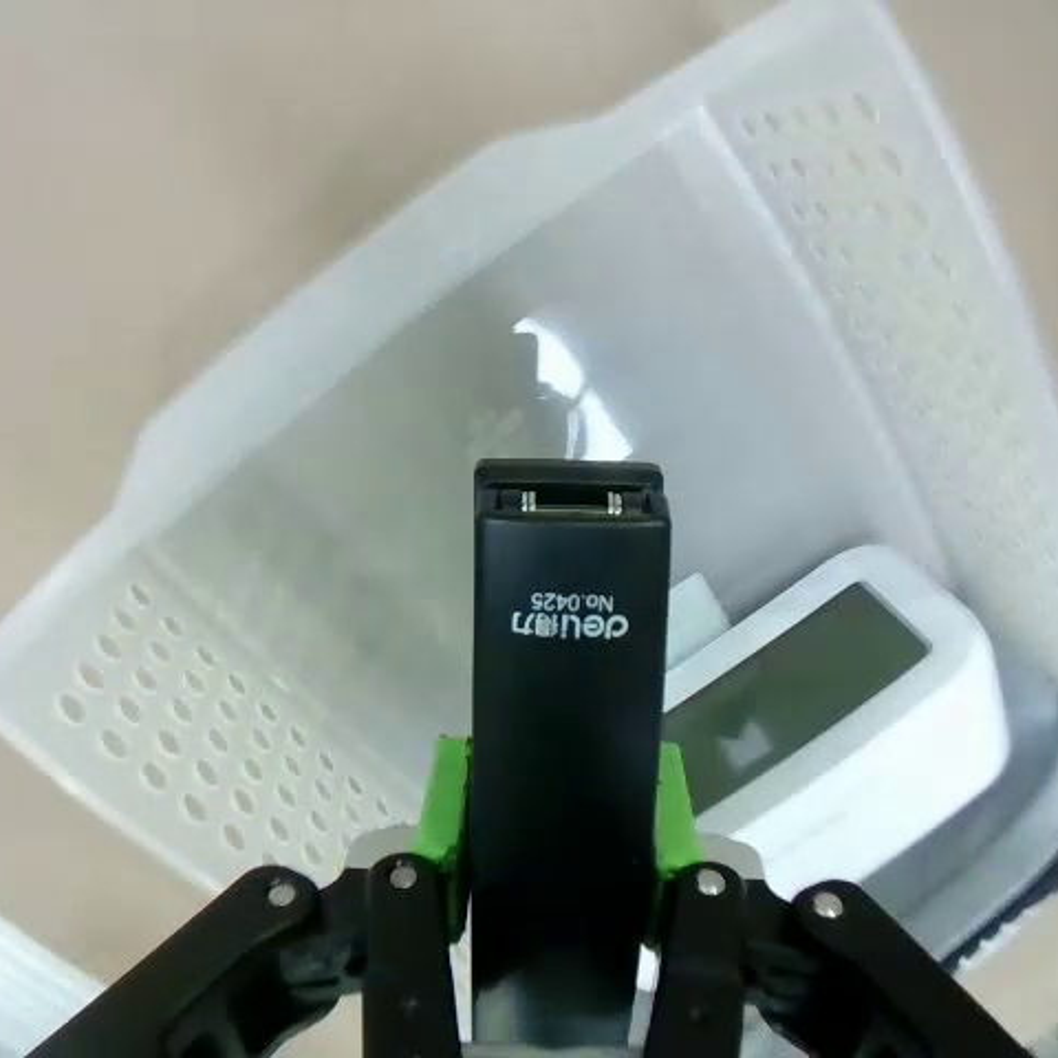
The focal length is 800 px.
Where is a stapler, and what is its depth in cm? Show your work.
Pixel: (567, 726)
Edge pixels: (472, 750), (657, 754)
Size in the image = √((657 - 472)² + (754 - 750)²) = 185 px
Real size ≈ 2.6 cm
Depth = focal length × real size / size in the image = 800 × 2.6 / 185 = 11.2 cm
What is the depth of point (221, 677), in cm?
20.6
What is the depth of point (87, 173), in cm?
16.3
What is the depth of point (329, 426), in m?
0.20
